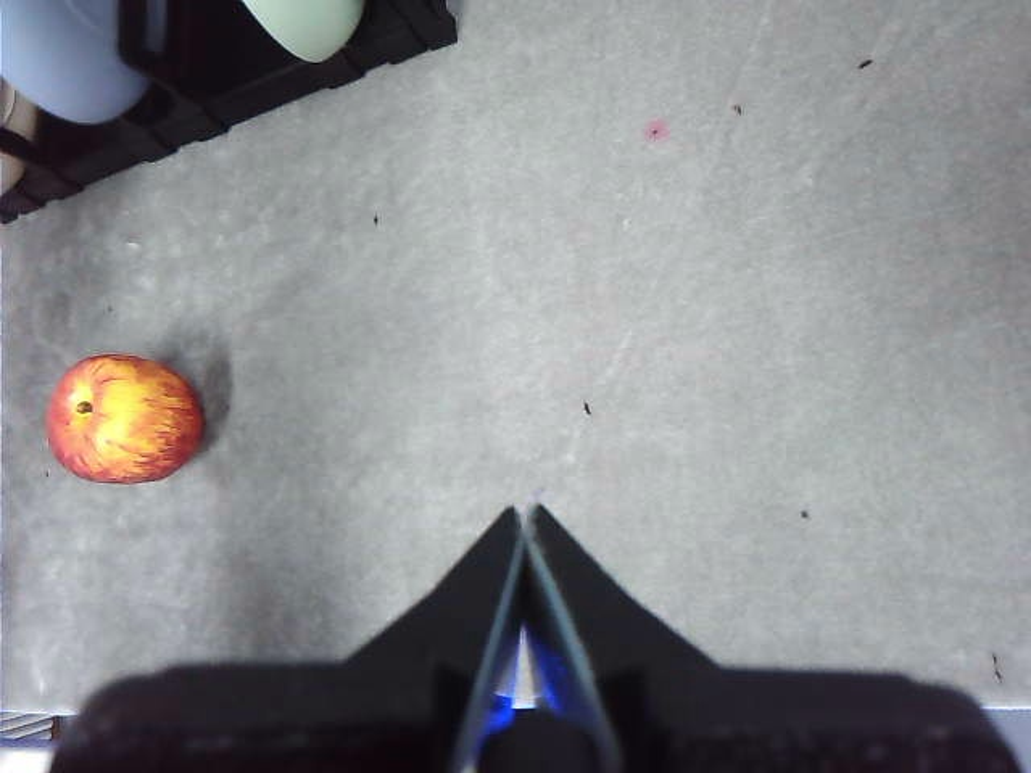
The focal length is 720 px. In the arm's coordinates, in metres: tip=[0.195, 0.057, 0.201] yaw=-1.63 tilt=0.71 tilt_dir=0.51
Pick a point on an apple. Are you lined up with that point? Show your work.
Apple: pixel (124, 419)
Going straight down, the gripper lands at: (716, 533)
Gap right in the picture ≈ -0.293 m
Gap up in the picture ≈ 0.056 m
Picture right, in the arm's axes = (cos(yaw), sin(yaw)) = (cos(-1.63), sin(-1.63)) = (-0.059, -0.998)
Picture up, in the arm's axes = (-sin(yaw), cos(yaw)) = (0.998, -0.059)
Move = gap right × picture right + gap up × picture up = -0.293 × (-0.059, -0.998) + 0.056 × (0.998, -0.059) = (0.073, 0.289) m
Target = tip + move = (0.195, 0.057) + (0.073, 0.289) = (0.268, 0.346) m
Distance to move = √(0.073² + 0.289²) = 0.298 m
Lined up (within 0.02 m)? 0.298 ≥ 0.02, so no
